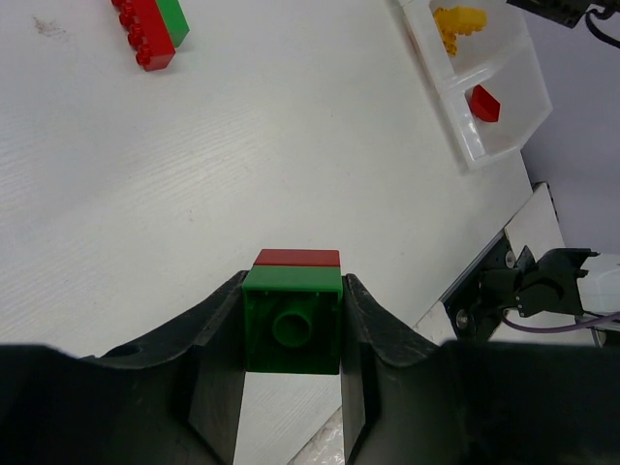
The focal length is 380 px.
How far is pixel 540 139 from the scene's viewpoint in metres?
0.70

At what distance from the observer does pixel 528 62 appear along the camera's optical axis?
56.1 centimetres

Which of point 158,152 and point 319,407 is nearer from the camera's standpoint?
point 158,152

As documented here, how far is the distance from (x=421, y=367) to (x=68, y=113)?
327 mm

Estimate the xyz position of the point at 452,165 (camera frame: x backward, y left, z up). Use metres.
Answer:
(-0.558, -0.217, 0.108)

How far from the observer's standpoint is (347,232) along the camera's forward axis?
17.25 inches

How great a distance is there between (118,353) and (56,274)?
25.2 cm

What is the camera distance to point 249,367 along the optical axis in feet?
0.41

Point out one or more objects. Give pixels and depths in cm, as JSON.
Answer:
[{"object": "green brick", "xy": [292, 315], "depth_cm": 12.4}, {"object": "table", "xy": [242, 174], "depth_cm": 36.6}, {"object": "red brick", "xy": [296, 258], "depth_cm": 14.4}]

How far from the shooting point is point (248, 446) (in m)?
0.36

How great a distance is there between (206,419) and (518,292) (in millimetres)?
531

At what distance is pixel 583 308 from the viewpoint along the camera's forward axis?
1.475 ft

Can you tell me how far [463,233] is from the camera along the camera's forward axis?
22.36 inches

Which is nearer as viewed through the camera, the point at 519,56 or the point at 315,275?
the point at 315,275

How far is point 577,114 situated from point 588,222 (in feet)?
0.70

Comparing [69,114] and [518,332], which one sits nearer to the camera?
[69,114]

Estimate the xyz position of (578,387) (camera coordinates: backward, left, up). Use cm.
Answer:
(-3.2, -2.3, -1.3)

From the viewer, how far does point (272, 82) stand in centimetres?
38.9
